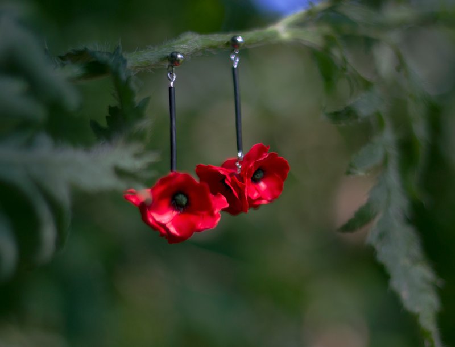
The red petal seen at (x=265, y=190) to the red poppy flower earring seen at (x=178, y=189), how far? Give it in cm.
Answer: 3.4
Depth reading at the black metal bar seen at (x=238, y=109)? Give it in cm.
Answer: 25.7
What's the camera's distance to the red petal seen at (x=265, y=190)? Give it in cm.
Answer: 24.5
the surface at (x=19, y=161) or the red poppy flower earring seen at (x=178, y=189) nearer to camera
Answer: surface at (x=19, y=161)
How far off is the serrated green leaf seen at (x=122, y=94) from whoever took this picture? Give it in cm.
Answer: 20.8
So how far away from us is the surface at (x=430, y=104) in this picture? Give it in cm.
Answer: 31.6
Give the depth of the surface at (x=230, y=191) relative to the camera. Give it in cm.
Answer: 24.0
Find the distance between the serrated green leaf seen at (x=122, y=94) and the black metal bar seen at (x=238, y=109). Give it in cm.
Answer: 5.8
